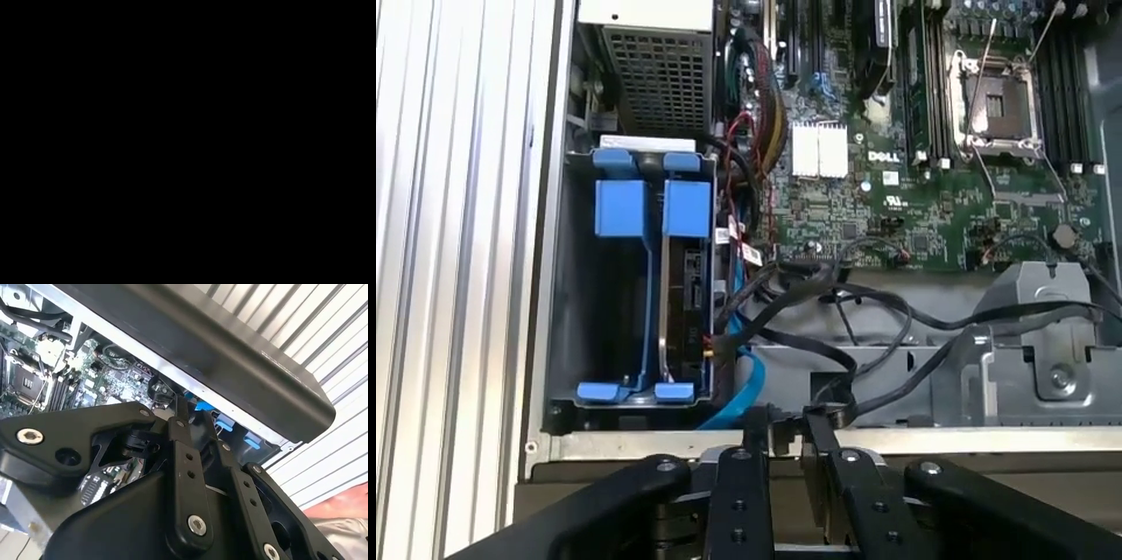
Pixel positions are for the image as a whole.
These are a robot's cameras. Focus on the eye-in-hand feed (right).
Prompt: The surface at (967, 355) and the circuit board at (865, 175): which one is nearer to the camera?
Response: The surface at (967, 355)

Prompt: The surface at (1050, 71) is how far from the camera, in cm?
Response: 39.8 cm

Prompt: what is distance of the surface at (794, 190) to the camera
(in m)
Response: 0.360 m

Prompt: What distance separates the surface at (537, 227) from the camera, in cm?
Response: 19.4 cm

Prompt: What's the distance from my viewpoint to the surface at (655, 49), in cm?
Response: 23.0 cm

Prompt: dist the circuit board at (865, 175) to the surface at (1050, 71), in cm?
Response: 19.8 cm

